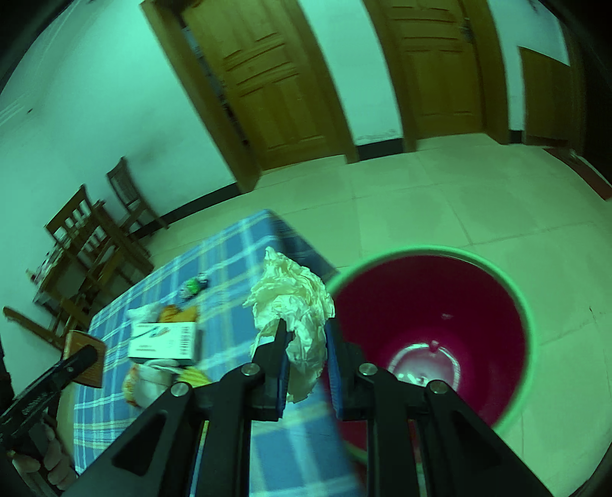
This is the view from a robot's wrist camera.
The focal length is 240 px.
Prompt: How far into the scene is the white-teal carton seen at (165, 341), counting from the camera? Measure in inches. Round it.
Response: 9 inches

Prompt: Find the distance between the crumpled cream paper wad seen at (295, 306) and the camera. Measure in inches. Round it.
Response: 4 inches

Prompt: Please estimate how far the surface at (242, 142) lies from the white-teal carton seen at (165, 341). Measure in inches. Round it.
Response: 77 inches

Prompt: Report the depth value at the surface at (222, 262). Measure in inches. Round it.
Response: 13 inches

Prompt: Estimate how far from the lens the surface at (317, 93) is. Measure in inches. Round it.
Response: 54 inches

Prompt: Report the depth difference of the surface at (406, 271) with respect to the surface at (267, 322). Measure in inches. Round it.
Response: 6 inches

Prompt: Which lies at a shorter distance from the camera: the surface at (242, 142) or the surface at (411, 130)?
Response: the surface at (411, 130)

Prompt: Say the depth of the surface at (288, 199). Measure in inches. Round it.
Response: 61 inches

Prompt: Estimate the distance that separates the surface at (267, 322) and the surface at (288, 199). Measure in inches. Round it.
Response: 59 inches

